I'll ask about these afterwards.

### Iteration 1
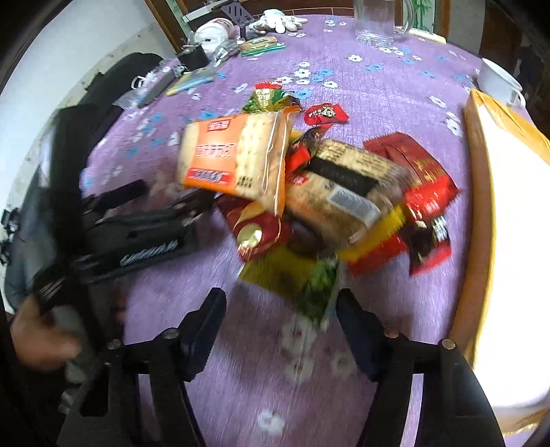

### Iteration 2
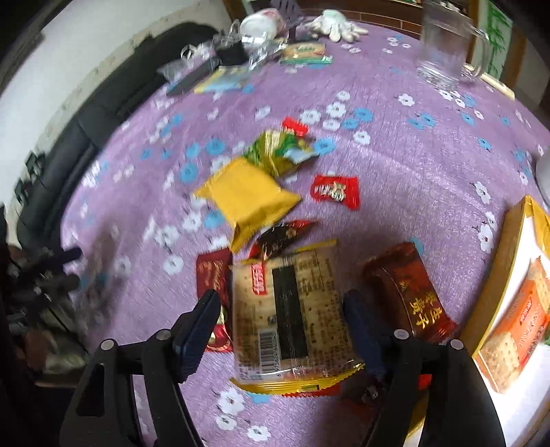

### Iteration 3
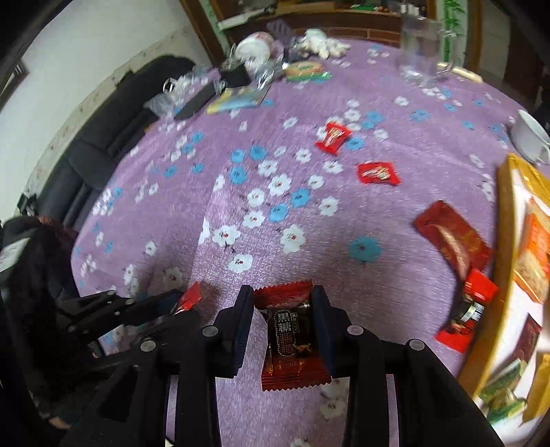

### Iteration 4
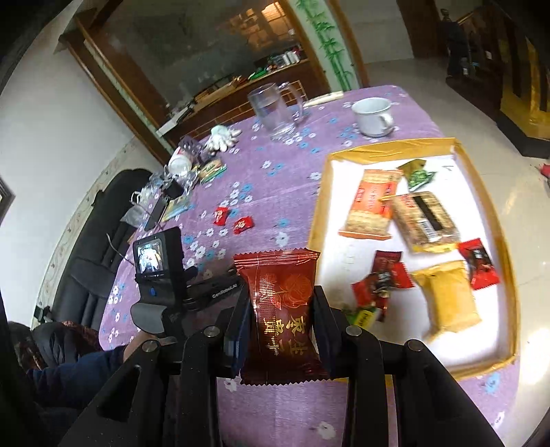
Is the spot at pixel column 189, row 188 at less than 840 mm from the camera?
Yes.
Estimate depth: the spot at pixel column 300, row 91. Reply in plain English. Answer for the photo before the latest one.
The depth is 297 mm.
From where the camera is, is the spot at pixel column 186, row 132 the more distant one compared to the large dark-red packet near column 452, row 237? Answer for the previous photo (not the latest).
Yes.
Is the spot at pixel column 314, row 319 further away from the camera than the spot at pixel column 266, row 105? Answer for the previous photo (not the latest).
No.
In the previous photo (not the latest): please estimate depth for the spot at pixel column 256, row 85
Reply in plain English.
The depth is 340 mm.
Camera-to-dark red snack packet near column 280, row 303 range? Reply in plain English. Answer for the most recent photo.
Close to 105 mm.
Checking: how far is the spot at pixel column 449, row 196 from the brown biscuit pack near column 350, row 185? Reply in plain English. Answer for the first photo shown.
I get 70 mm.
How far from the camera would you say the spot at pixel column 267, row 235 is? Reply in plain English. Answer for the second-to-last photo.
Maybe 196 mm.
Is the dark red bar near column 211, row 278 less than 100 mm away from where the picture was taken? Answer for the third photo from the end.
No.
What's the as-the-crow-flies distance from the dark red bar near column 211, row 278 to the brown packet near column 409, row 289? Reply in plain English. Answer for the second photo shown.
My estimate is 144 mm.
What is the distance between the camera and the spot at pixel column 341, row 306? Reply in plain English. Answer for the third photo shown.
Approximately 155 mm.
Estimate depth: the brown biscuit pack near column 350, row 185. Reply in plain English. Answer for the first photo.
Roughly 115 mm.
